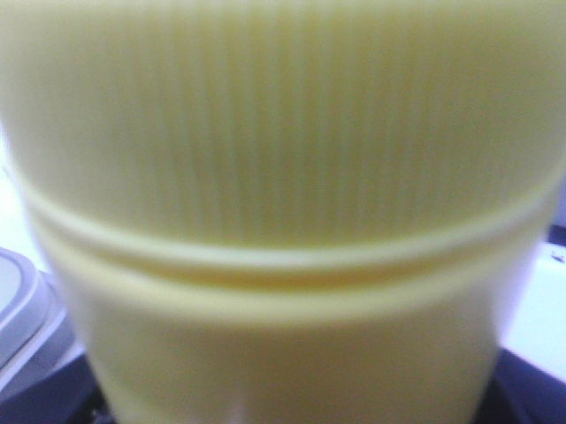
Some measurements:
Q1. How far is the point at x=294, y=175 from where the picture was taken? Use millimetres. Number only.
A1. 60

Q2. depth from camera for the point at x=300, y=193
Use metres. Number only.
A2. 0.061

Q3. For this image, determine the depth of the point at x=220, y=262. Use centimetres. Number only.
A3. 6.4

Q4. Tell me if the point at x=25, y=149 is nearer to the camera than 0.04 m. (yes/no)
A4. no

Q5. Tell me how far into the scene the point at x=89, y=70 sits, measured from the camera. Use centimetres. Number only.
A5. 6.5

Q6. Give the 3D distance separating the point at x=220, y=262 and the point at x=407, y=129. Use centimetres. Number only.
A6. 3.3

